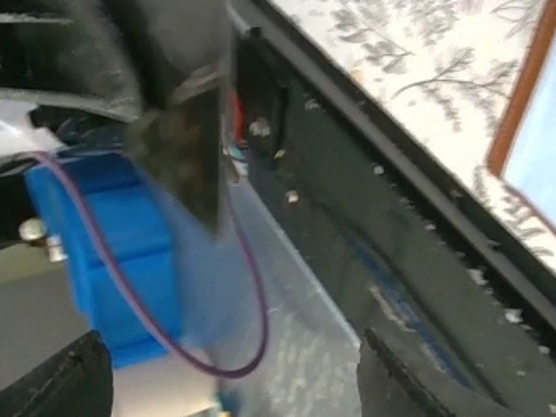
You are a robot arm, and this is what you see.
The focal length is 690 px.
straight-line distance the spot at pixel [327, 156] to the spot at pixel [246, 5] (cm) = 14
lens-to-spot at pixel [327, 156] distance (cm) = 44
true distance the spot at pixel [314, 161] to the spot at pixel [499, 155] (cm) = 18
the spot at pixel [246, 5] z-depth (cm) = 50
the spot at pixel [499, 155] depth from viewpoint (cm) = 30
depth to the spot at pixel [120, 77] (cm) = 17
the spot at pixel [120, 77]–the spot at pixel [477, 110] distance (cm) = 19
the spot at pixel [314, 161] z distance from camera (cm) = 46
